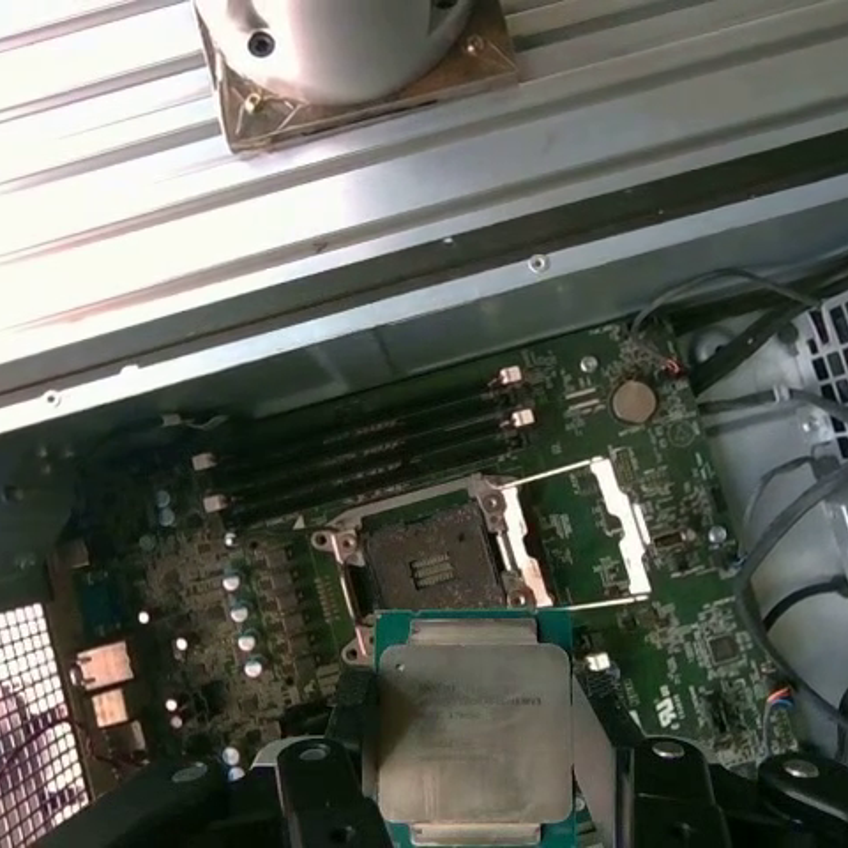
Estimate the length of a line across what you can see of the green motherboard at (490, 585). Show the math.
True size ≈ 28.5 cm
Edge pixels: (132, 661), (734, 535)
Size in the image = √((734 - 132)² + (661 - 535)²) = 615 px
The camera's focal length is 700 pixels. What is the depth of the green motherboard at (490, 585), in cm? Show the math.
Depth = focal length · true size / size in the image = 700 · 28.5 / 615 = 32.4 cm
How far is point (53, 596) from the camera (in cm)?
30.6
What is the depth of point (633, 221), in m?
0.19
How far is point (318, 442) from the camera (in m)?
0.34
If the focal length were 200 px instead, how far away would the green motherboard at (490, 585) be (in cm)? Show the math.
Depth = focal length · true size / size in the image = 200 · 28.5 / 615 = 9.3 cm
